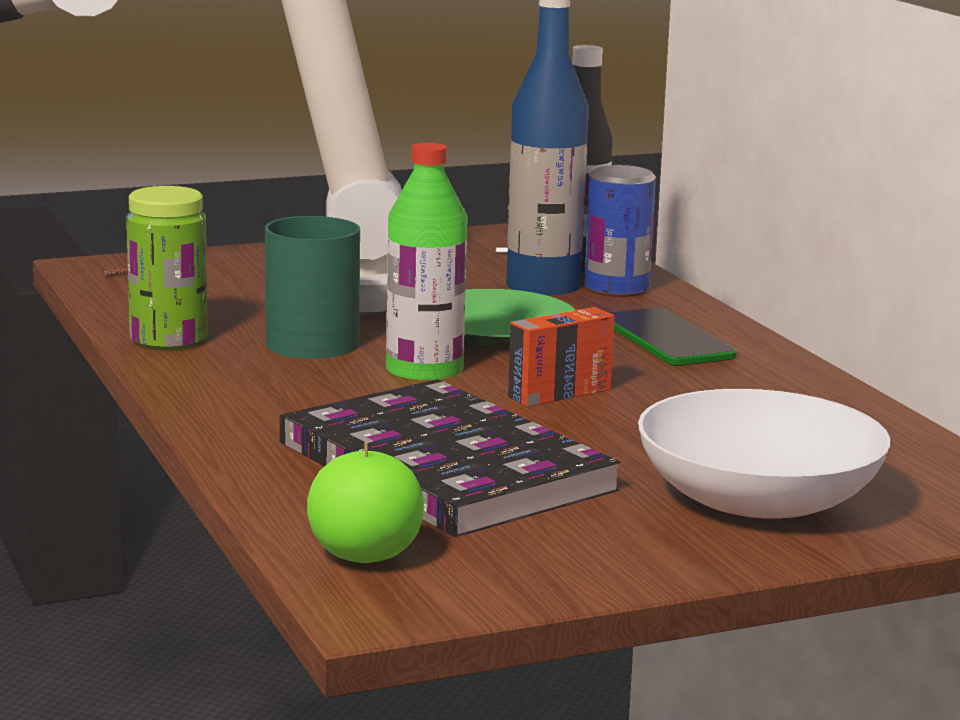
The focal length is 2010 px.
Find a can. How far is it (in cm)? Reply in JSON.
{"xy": [619, 230], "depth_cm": 199.6}
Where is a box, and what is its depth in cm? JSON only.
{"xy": [560, 356], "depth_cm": 170.8}
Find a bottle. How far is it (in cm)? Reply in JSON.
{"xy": [548, 165], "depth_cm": 197.8}
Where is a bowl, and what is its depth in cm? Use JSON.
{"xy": [762, 448], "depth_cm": 158.3}
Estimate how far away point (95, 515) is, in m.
3.413
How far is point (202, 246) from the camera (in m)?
1.808
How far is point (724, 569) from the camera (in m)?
1.398
